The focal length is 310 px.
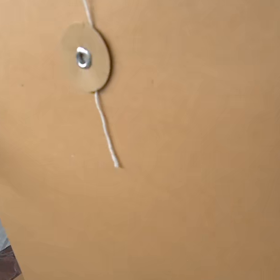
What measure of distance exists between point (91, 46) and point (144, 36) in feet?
0.07

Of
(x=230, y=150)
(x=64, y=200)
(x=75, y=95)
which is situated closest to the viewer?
(x=230, y=150)

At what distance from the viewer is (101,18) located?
10.9 cm

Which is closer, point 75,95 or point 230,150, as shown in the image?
point 230,150

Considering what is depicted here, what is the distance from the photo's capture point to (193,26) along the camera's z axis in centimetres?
9.8

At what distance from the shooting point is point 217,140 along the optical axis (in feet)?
0.36

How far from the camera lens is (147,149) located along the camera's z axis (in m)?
0.13

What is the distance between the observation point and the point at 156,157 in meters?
0.12

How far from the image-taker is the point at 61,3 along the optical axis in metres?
0.11

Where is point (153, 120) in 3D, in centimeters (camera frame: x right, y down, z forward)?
(0.4, -0.6, 11.9)

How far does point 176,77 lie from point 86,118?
0.143 ft

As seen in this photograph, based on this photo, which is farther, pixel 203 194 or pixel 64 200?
pixel 64 200

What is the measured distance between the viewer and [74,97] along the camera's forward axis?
0.428 ft

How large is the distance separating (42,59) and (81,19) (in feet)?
0.09

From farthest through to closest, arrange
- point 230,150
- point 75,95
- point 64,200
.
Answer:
point 64,200 → point 75,95 → point 230,150

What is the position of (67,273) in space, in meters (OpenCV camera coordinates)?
(-0.054, 0.093, 0.217)

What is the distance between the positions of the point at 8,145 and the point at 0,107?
0.080ft

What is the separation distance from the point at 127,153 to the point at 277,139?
2.13 inches

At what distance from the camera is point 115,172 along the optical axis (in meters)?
0.14

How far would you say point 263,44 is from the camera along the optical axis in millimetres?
91

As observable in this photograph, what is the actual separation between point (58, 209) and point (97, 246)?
1.24 inches

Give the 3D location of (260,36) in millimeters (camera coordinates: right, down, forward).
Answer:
(29, -24, 91)
